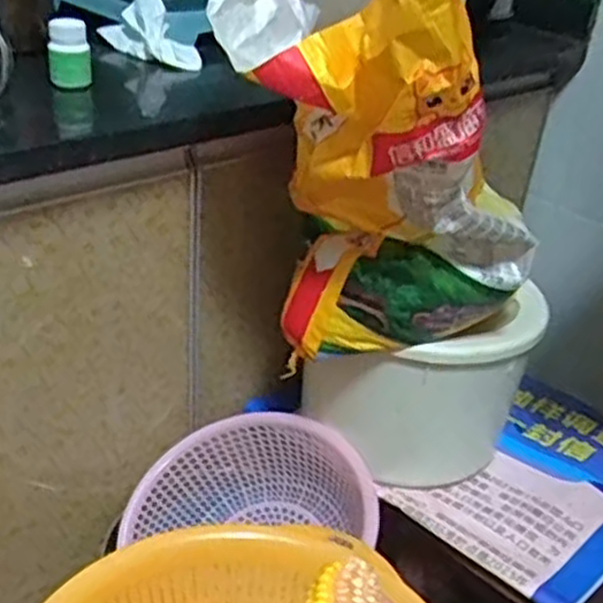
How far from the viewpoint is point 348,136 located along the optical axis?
726 millimetres

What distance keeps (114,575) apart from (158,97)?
0.627m

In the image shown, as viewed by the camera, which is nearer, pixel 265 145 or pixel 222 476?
pixel 265 145

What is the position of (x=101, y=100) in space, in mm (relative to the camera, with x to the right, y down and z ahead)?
(-255, -253, 1061)

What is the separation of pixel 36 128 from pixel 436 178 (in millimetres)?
477

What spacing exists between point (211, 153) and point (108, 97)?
9.66 inches

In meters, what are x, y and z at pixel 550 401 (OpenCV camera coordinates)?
(0.362, 0.146, 1.178)

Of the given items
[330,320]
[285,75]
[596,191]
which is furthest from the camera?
[596,191]

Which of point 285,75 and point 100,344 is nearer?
point 285,75

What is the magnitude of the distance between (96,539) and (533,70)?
3.052ft

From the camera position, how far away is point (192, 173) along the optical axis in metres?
0.882

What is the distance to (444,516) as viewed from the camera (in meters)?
0.941

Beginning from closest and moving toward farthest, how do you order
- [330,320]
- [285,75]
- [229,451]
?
[285,75]
[330,320]
[229,451]

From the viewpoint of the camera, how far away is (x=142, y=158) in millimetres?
824

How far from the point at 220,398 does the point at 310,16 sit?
494mm

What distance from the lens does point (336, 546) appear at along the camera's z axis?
2.006 ft

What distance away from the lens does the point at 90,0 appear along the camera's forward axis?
109.0cm

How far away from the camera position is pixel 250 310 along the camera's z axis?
1.040 meters

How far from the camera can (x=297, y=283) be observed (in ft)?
3.002

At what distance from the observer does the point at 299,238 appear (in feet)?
3.200

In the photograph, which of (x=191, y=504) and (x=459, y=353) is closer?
(x=459, y=353)

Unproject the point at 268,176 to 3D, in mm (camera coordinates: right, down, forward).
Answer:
(-37, -136, 916)

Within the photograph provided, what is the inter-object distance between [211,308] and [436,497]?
1.197 feet
